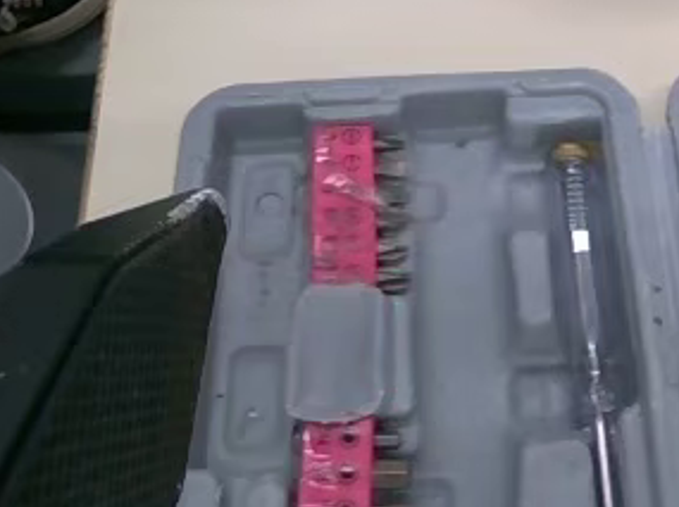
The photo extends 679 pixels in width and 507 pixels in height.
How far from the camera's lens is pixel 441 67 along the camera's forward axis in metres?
0.269

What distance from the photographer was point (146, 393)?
8.2cm

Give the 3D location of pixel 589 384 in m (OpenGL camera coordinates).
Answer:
(0.057, -0.030, -0.211)

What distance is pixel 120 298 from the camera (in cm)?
7.6

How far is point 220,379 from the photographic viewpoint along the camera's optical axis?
0.775 feet

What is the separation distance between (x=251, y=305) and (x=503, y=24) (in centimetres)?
11.1

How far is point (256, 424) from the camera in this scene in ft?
0.754

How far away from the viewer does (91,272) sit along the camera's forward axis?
0.075 m

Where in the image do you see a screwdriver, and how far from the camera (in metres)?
[601,382], 0.210 metres

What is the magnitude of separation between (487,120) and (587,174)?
0.032 metres

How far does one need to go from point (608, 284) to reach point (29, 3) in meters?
0.995

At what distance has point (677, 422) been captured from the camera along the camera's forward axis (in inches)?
7.78

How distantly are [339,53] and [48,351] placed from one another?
8.63 inches

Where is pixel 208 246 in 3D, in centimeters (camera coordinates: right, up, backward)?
(-1.3, 0.1, -9.9)

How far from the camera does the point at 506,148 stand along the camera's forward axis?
0.245 m

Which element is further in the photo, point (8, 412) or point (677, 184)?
point (677, 184)

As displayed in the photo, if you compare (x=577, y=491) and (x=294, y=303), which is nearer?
(x=577, y=491)

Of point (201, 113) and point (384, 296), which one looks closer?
point (384, 296)
